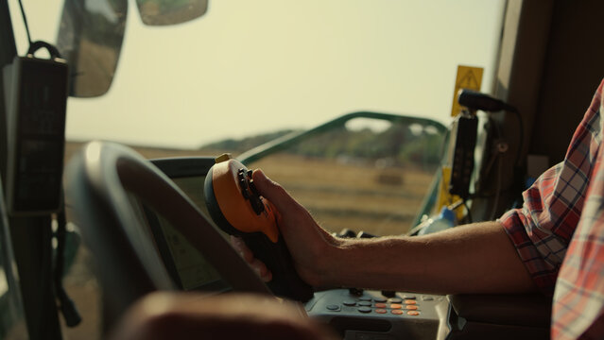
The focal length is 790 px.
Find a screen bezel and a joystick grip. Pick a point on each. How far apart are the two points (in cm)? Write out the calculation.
Screen bezel: pixel (156, 226), depth ≈ 104.4 cm
Joystick grip: pixel (252, 225), depth ≈ 94.4 cm
Gap in the image plane ≈ 13.4 cm
Depth gap = 104.4 − 94.4 = 10.0 cm
Distance = √(gap in the image plane² + depth gap²) = √(13.4² + 10.0²) = 16.7 cm
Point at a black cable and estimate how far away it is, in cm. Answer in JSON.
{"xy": [59, 275], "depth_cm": 118.8}
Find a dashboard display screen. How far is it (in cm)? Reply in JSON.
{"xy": [181, 248], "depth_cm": 108.9}
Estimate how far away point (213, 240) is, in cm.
70.9
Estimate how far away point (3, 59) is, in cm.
111.0
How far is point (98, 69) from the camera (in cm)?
125.4
